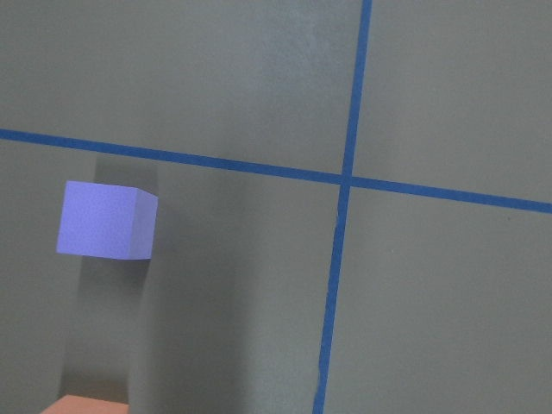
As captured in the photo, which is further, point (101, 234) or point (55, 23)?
point (55, 23)

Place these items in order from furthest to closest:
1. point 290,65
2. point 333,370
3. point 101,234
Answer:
point 290,65
point 333,370
point 101,234

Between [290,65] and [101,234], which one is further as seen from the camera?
[290,65]

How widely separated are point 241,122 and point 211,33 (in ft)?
0.325

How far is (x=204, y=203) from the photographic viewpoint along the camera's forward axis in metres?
0.395

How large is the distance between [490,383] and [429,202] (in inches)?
7.19

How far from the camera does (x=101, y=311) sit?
1.262 feet

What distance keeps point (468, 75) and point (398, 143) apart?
0.102 meters

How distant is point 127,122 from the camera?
40.1cm

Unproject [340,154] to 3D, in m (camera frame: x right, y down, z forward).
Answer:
(0.064, -0.051, 0.399)

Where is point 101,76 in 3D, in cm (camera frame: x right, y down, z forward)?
(-17.8, -13.2, 40.5)

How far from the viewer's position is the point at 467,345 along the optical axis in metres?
0.383

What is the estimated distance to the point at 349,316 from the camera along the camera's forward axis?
38.5 cm

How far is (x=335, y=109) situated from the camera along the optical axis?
40.3cm

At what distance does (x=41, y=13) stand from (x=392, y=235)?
42.5cm

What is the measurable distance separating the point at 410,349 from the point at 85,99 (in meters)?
0.406

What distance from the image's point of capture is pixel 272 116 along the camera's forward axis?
0.402 m

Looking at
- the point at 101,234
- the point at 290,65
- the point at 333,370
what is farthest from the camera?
the point at 290,65

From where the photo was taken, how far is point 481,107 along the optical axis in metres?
0.404

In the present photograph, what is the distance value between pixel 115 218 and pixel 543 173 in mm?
411

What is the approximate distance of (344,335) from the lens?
1.259 feet

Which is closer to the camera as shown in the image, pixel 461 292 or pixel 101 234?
pixel 101 234

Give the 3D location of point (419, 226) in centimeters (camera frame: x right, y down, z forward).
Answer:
(14.2, 2.1, 39.3)
